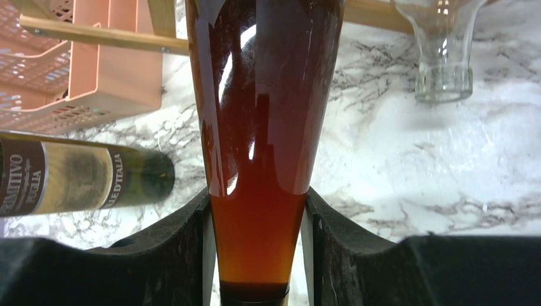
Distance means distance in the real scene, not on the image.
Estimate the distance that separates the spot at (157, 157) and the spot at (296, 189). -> 282 millimeters.
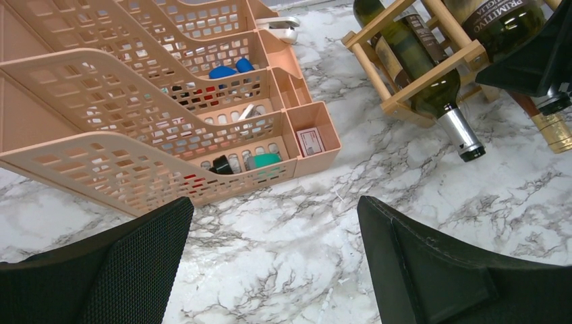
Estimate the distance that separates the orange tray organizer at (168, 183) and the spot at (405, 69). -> 340 millimeters.
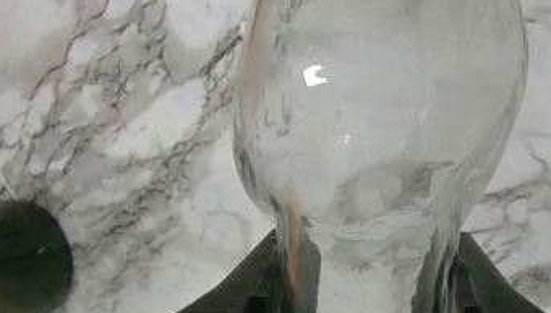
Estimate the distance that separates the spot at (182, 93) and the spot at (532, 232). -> 185 millimeters.
